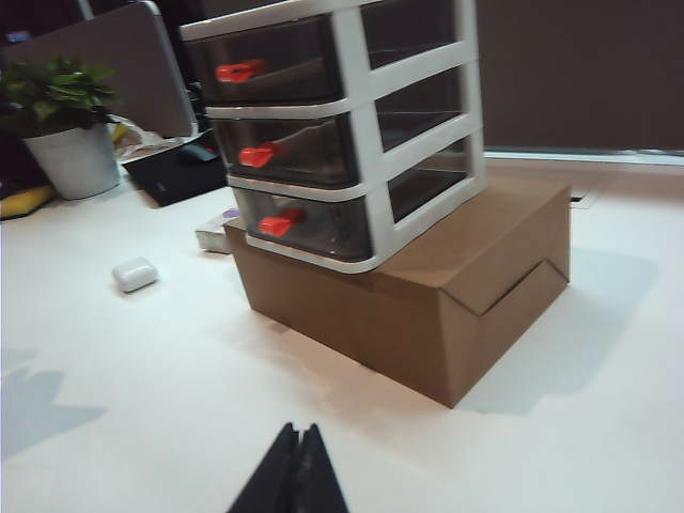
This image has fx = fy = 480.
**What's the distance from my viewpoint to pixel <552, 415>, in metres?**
It's roughly 0.300 m from the lens.

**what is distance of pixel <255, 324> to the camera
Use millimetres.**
Approximately 452 mm.

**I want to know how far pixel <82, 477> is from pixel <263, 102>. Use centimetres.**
Approximately 27.4 cm.

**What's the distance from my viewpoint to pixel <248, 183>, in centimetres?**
Close to 35.0 cm.

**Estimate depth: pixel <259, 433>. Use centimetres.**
It's 33.2 cm away.

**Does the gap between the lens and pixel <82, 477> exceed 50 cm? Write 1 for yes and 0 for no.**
0

